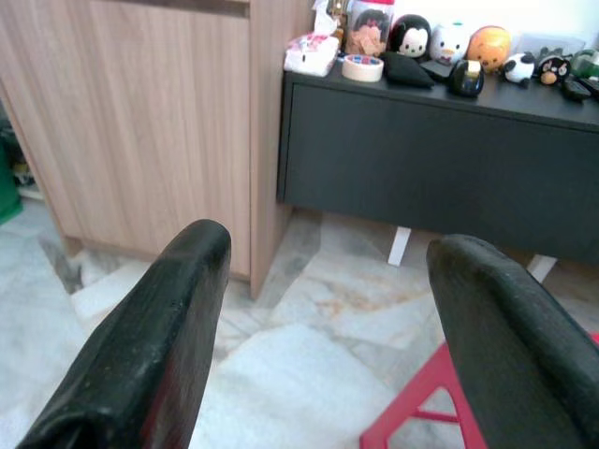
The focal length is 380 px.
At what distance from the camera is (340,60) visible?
915mm

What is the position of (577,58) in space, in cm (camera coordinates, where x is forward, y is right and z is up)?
(100.6, 73.6, 44.4)

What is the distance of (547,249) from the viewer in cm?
93.3

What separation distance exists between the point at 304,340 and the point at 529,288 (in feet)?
3.00

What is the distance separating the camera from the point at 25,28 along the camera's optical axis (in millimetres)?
708

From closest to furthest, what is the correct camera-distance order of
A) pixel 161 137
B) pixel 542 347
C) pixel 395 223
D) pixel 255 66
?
pixel 542 347 < pixel 255 66 < pixel 161 137 < pixel 395 223

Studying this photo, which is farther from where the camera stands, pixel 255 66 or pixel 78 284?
pixel 78 284

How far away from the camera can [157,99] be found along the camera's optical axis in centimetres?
73.6

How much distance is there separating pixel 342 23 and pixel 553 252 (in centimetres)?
79.5

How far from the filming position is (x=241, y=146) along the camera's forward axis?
0.76 meters

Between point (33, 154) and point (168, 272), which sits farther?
point (33, 154)

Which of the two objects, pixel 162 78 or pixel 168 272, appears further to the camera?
pixel 162 78

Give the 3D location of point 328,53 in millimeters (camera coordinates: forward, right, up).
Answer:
(810, 56, 366)

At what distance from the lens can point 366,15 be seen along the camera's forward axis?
0.92 meters

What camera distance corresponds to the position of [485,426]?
7.7cm

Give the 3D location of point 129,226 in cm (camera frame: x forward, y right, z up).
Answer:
(96.5, -43.8, -0.6)

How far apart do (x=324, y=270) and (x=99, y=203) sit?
24.88 inches

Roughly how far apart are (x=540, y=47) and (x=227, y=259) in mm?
1264

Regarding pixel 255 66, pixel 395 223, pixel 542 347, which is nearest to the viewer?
pixel 542 347

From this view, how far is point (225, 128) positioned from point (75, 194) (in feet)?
1.54

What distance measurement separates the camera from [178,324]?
0.06m

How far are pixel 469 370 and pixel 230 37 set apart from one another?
0.67 meters

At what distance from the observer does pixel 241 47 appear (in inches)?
25.26
